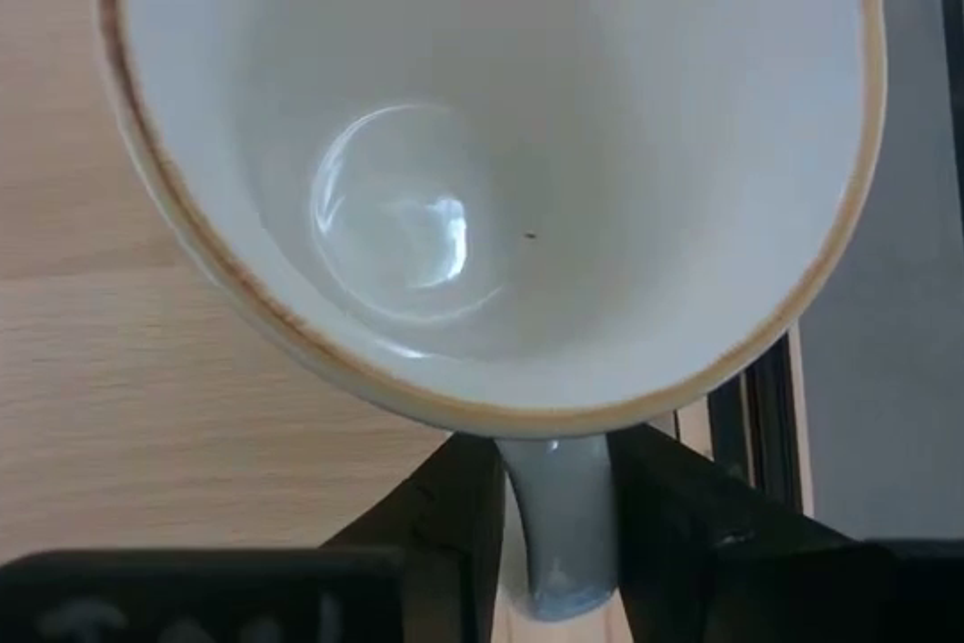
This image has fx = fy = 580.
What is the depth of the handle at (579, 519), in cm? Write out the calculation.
Physical span ≈ 1.4 cm
Endpoints: (523, 531), (614, 513)
Apparent span = sqrt((614 - 523)^2 + (531 - 513)^2) = 93 px
Distance from the camera = focal length * physical span / apparent span = 580 * 1.4 / 93 = 8.7 cm
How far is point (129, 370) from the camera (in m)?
0.162
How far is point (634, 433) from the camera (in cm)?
8.9
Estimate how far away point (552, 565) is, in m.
0.087
